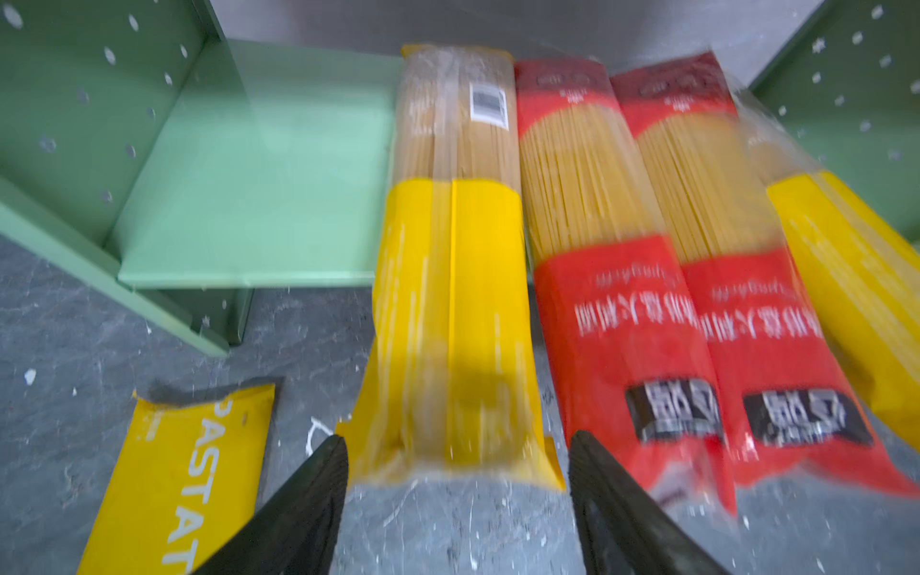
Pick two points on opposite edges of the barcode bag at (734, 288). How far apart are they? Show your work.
Physical size: about 26.1 cm
Edges: (633, 70), (822, 475)
Size in the image = sqrt((822 - 633)^2 + (475 - 70)^2) = 447 px
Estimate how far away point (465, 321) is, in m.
0.13
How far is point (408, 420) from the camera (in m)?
0.11
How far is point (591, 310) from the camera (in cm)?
13.8
